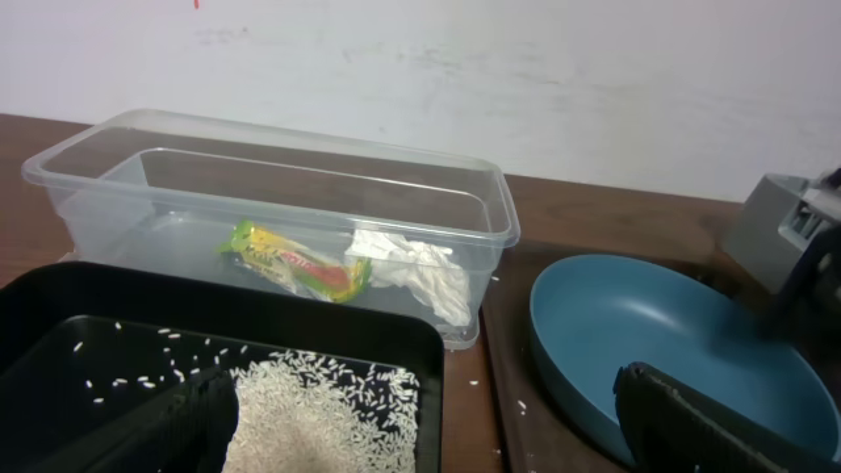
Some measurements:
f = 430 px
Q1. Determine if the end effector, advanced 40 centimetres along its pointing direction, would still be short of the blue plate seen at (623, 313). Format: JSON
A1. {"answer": false}

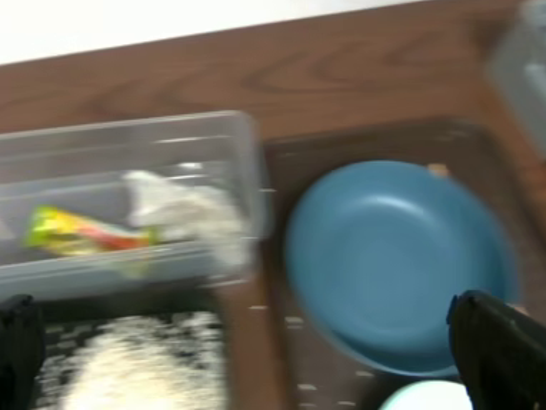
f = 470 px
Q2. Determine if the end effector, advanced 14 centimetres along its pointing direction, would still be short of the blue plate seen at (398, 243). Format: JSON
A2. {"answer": true}

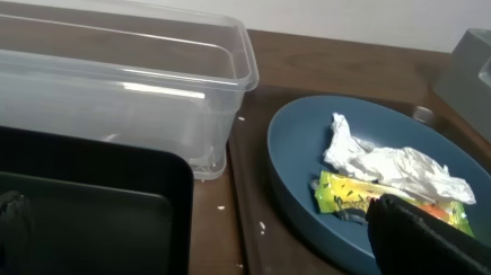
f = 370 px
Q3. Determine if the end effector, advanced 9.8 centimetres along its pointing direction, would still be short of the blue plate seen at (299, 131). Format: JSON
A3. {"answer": true}

